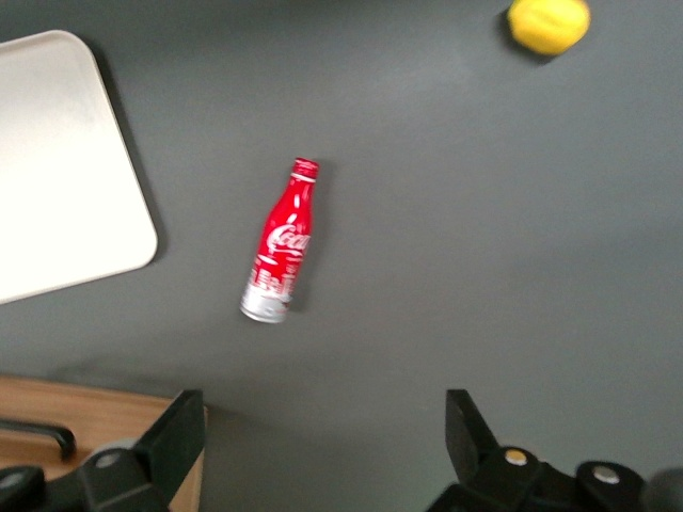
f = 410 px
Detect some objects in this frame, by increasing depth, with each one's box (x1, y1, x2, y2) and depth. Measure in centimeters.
yellow lemon: [508, 0, 590, 55]; 40.7 cm
red coca-cola bottle: [241, 158, 319, 323]; 44.0 cm
white tray: [0, 31, 157, 304]; 48.4 cm

